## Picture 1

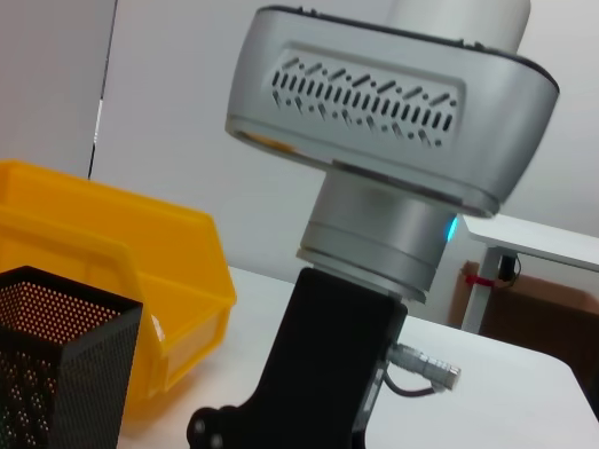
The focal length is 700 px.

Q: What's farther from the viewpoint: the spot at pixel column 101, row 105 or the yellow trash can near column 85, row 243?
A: the spot at pixel column 101, row 105
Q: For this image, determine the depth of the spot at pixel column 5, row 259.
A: 43.7cm
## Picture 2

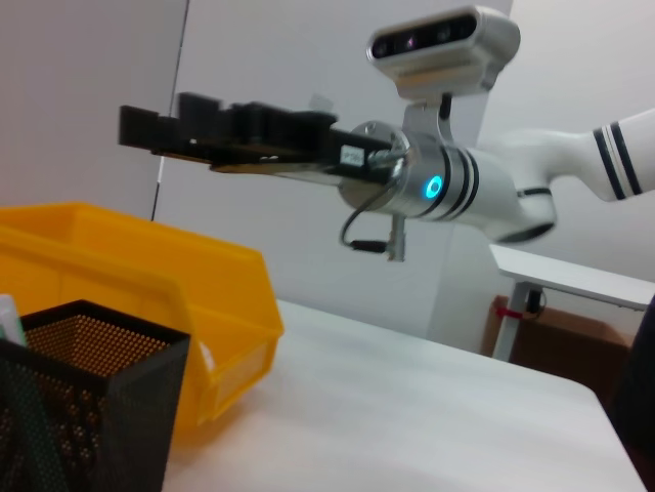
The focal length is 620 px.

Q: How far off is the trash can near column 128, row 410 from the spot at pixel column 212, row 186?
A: 58.2cm
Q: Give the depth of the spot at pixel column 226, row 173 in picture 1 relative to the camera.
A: 85.5cm
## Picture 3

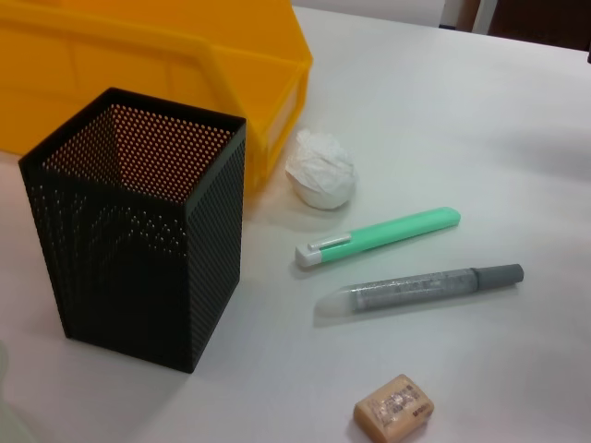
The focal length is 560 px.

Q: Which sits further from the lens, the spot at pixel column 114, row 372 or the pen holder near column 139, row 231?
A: the spot at pixel column 114, row 372
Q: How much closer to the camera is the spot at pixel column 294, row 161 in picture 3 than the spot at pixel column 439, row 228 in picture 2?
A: 42.7cm
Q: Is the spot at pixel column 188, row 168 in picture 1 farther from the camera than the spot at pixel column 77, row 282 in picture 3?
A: yes
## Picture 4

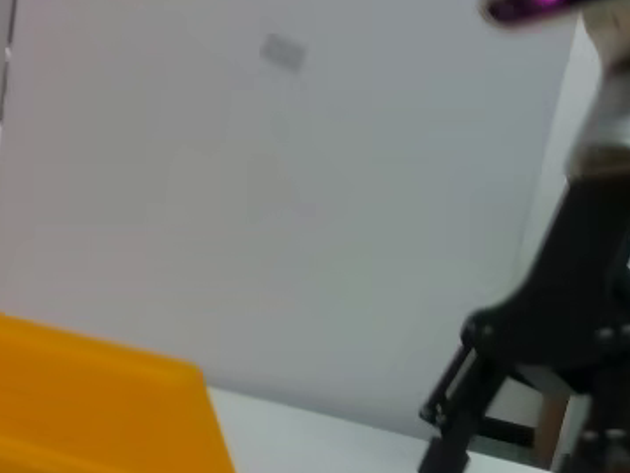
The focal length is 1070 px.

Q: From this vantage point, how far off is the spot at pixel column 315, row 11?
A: 78.4cm
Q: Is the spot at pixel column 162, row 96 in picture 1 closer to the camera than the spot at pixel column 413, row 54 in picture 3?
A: no
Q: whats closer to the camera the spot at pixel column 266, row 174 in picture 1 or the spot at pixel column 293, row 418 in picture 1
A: the spot at pixel column 293, row 418 in picture 1
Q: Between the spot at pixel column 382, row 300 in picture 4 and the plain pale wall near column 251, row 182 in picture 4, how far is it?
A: 13.4cm
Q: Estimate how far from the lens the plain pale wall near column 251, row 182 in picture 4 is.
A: 81.4cm
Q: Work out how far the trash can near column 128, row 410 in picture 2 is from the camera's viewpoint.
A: 29.2cm
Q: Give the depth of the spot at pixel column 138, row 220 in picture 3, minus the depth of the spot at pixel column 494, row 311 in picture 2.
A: -238.9cm
